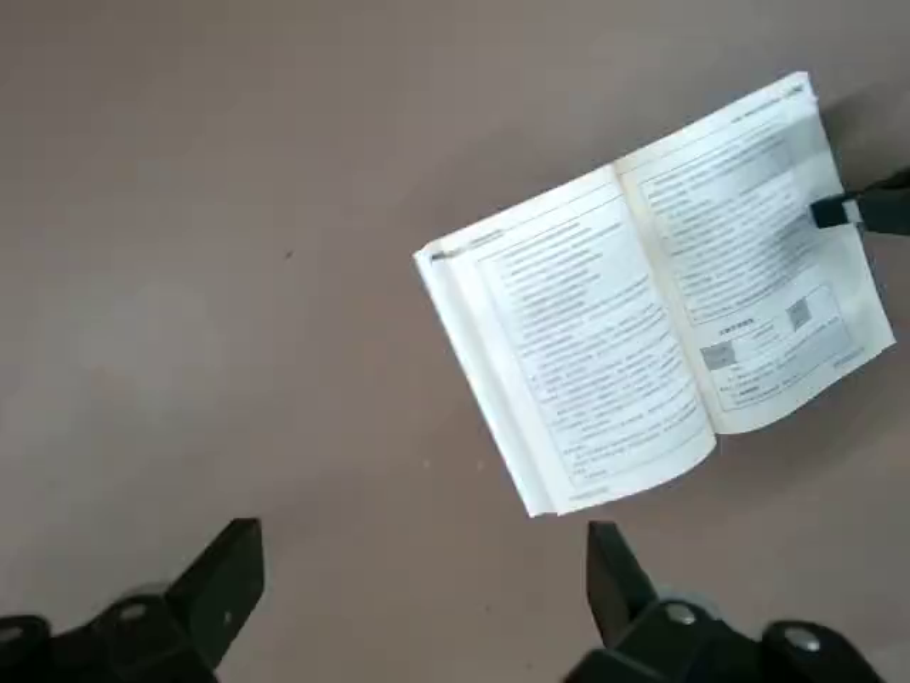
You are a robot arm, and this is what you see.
Q1. Compute the distance along the gripper's forward axis from the finger tips to the printed page located at [772, 295]. (Unit: centimeters) Tell me briefly.
A1. Approx. 28.2cm.

Q2. Give the distance from the end effector fingertips to the book located at [661, 305]. (Unit: centimeters) Tell me briefly.
A2. Around 32.1cm, I'd say.

Q3. what sideways move puts the gripper in line with the printed page located at [772, 295], in centimeters? Tell me briefly.
A3. Close to 24.8cm right.

